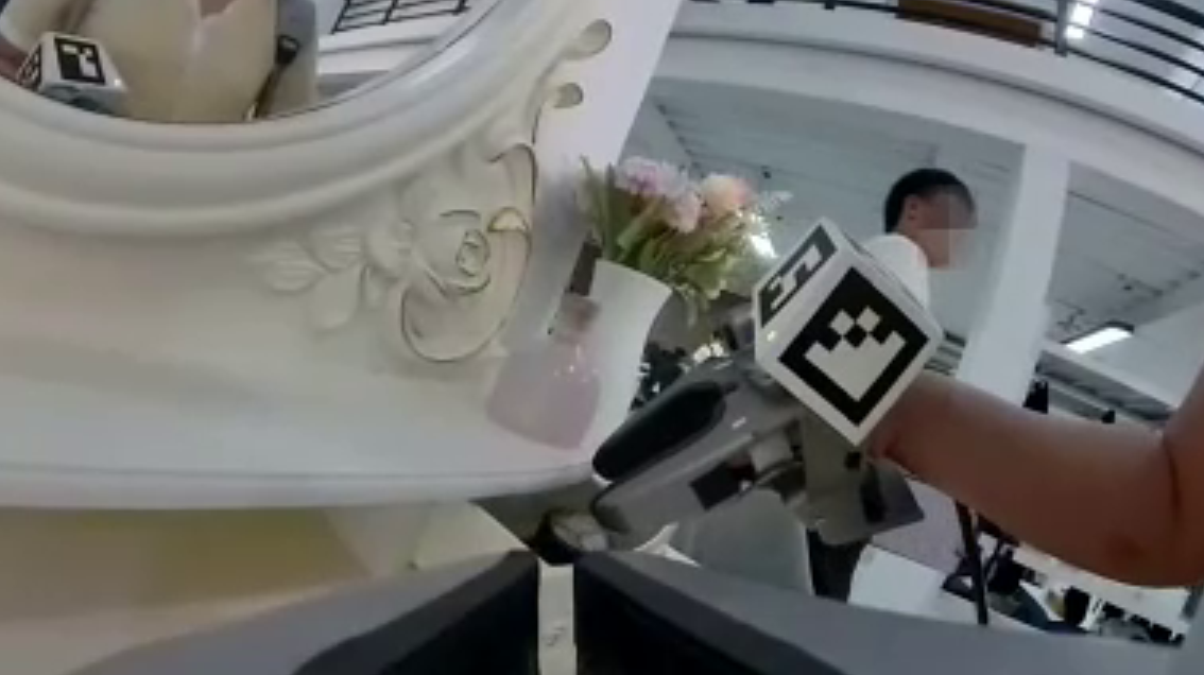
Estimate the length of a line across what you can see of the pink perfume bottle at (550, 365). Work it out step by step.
Real size ≈ 6.8 cm
Opposite edges: (518, 352), (600, 387)
Size in pixels = √((600 − 518)² + (387 − 352)²) = 89 px
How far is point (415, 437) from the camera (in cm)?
25.3
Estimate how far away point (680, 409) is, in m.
0.298
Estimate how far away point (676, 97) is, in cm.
281.7
